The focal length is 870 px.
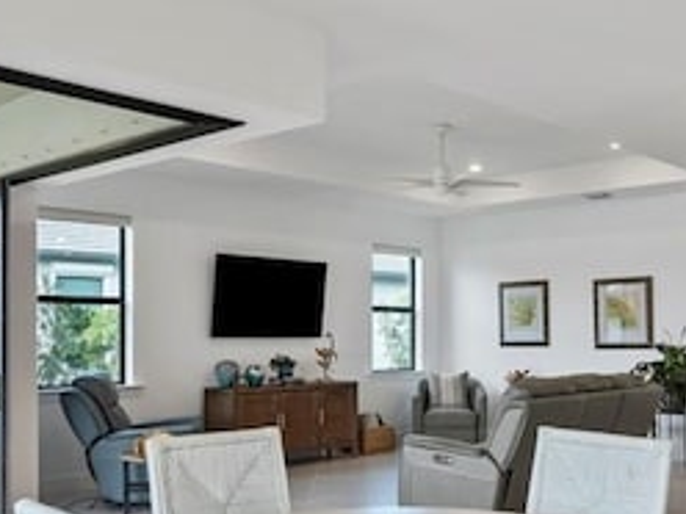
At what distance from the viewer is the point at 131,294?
7.47 m

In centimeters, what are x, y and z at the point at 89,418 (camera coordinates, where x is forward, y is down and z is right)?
(620, 115, -177)

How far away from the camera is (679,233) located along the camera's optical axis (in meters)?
8.12

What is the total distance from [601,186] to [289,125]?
15.7 feet

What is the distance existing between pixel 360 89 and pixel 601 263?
444 centimetres

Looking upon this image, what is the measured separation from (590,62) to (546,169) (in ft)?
13.7

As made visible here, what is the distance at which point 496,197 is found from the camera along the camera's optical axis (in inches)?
348

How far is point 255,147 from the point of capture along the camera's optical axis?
7.11m

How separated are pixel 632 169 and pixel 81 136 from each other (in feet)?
16.2

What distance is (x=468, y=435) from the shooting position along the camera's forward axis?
26.9 feet

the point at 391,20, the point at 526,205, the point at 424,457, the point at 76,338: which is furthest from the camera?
the point at 526,205

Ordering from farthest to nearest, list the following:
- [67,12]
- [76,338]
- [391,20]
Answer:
[76,338]
[391,20]
[67,12]

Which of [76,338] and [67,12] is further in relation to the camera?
[76,338]

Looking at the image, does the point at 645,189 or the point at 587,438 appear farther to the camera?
the point at 645,189

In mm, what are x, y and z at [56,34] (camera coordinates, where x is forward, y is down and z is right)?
(2974, -717, -924)

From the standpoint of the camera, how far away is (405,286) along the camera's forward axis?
32.9ft

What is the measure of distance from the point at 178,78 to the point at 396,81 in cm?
198

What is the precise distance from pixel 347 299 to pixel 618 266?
9.24 ft

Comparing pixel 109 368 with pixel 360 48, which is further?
pixel 109 368

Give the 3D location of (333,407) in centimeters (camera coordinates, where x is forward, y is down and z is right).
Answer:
(823, 145, -8)

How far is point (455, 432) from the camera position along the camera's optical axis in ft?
26.9

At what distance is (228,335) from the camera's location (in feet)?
26.4

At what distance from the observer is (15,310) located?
5.46 meters
